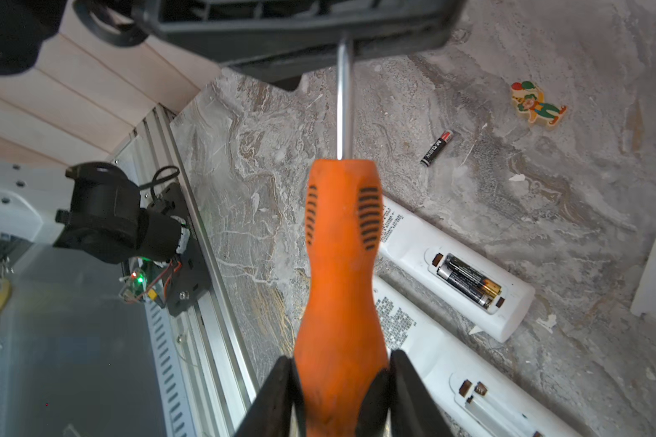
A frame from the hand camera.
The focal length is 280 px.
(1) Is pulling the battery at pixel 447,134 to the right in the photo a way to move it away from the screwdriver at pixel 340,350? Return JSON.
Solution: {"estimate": "yes"}
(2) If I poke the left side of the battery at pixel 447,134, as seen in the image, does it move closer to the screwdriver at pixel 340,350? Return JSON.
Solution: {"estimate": "no"}
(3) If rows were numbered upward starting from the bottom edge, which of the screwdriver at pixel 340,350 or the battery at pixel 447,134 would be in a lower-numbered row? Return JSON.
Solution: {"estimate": "the screwdriver"}
